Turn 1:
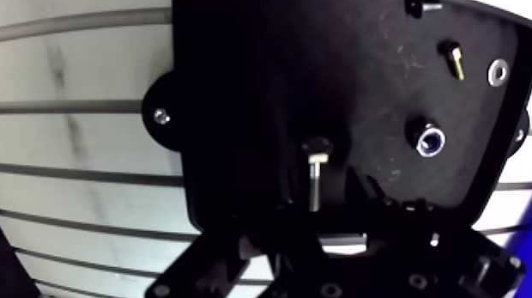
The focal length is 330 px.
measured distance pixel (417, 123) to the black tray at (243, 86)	3.9 inches
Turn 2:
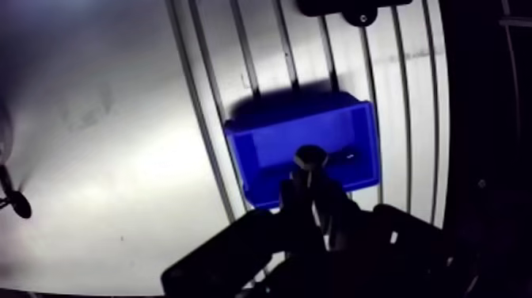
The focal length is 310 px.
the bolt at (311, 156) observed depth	6.6 inches
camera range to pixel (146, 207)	17.0 inches
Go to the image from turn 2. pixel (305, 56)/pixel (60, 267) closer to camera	Pixel (305, 56)
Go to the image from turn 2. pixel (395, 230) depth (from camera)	4.7 inches
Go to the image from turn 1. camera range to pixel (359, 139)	7.1 inches
